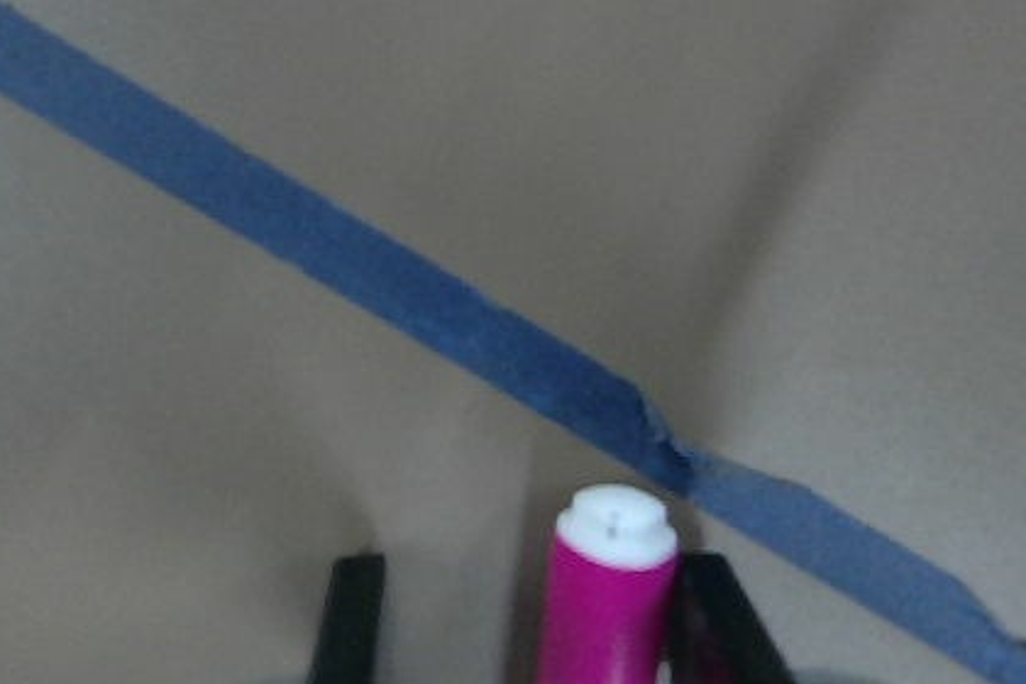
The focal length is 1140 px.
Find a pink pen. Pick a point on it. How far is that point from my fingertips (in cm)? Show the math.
Where the fingertips would meet: pixel (528, 624), depth ≈ 16.0 cm
Pink pen: pixel (616, 545), depth ≈ 14.0 cm
Forward = object depth − fingertip depth = 14.0 − 16.0 = -2.0 cm
Right of the fingertips ≈ 0.9 cm
Down from the fingertips ≈ -1.7 cm
Distance = √(forward² + right² + down²) = √((-2.0)² + 0.9² + (-1.7)²) = 2.8 cm
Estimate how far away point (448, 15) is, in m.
0.143
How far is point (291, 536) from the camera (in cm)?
15.2
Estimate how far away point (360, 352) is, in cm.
14.9
